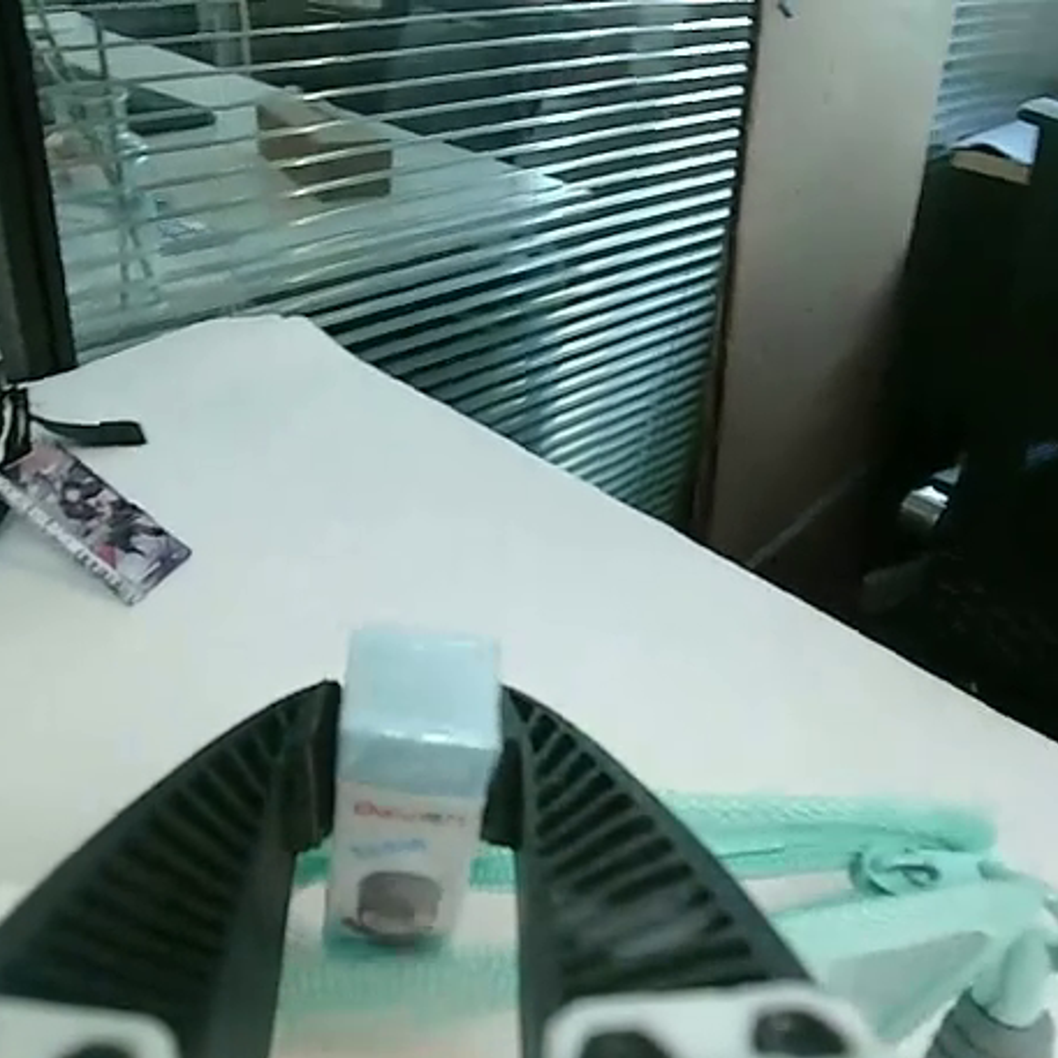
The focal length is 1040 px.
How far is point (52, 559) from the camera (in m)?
0.526
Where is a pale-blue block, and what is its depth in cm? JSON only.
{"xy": [417, 679], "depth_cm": 13.2}
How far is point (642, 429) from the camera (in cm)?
126.6
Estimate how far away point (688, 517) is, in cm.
132.2
